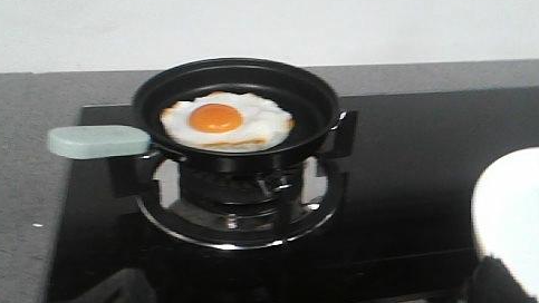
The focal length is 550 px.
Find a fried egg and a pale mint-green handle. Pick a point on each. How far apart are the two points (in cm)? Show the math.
Fried egg: pixel (220, 120), depth ≈ 43.9 cm
Pale mint-green handle: pixel (74, 142), depth ≈ 32.3 cm
Difference across the image ≈ 6.8 cm
Depth difference = 43.9 - 32.3 = 11.6 cm
Straight-line distance = sqrt(difference across the image^2 + depth difference^2) = sqrt(6.8^2 + 11.6^2) = 13.4 cm
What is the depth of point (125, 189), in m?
0.445
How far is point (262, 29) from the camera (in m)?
0.685
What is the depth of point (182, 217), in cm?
43.7
